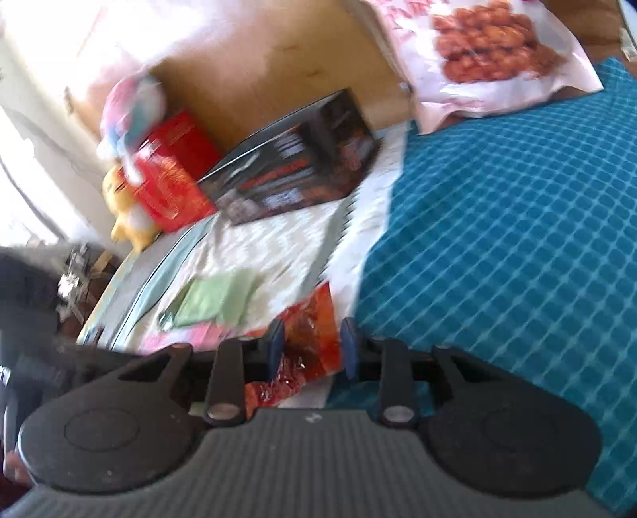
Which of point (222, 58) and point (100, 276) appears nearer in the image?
point (222, 58)

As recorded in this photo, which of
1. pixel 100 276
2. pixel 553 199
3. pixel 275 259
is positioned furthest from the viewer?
pixel 100 276

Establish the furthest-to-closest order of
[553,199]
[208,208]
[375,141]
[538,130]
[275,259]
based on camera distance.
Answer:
[208,208] → [375,141] → [275,259] → [538,130] → [553,199]

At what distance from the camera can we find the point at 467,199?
0.174 metres

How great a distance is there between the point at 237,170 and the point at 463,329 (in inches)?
10.82

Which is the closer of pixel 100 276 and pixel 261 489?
pixel 261 489

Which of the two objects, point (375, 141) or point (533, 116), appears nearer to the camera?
point (533, 116)

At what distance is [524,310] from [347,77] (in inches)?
15.42

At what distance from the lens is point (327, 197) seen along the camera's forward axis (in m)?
0.288

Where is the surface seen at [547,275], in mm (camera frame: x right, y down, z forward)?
(112, 9, 108)

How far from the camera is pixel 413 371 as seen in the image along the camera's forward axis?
83 millimetres

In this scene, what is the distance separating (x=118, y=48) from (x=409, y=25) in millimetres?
576

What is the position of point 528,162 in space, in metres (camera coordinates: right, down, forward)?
(0.150, -0.064, 0.157)

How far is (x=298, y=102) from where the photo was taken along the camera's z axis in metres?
0.430

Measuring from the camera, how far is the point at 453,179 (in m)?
0.191

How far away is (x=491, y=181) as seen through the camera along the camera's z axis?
17.0 cm

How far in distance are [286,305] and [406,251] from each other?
0.301ft

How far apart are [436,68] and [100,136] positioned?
33.48 inches

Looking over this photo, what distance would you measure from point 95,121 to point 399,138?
0.789 metres

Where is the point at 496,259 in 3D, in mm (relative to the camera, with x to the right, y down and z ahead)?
(97, 2, 133)

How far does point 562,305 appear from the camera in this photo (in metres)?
0.094

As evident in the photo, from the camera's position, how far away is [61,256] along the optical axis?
29.48 inches

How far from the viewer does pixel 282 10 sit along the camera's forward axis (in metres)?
0.301
